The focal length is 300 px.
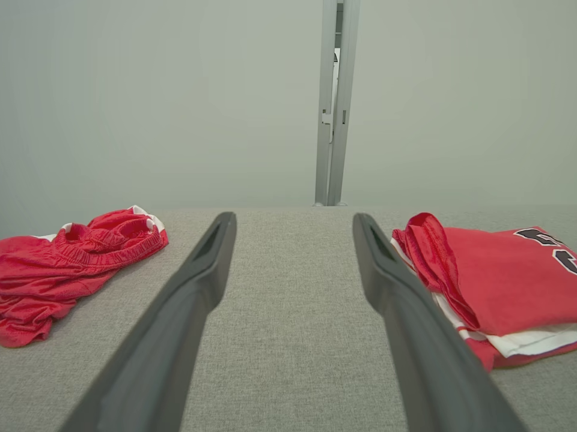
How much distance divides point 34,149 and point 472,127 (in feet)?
3.892

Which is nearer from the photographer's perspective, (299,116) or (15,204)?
(299,116)

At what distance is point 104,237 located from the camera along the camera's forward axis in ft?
1.086

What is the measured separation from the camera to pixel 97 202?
0.829 m

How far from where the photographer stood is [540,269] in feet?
0.982

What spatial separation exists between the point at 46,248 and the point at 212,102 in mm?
528

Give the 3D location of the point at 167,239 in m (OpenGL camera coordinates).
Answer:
(-0.172, -0.032, -0.414)

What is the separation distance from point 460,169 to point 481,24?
367 mm

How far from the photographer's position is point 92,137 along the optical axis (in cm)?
74.7

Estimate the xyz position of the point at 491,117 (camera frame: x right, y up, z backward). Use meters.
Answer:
(0.552, 0.267, -0.776)

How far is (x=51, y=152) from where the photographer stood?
0.757 meters

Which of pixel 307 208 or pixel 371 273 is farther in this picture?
pixel 307 208

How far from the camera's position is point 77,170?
0.784 meters

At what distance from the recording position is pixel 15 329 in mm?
264

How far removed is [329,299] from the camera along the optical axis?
0.312 meters

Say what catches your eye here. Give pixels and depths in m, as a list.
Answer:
- jersey (526, 282): 0.288 m
- shorts (56, 270): 0.293 m

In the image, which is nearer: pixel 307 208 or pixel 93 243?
pixel 93 243

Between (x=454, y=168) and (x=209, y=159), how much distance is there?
0.694 m
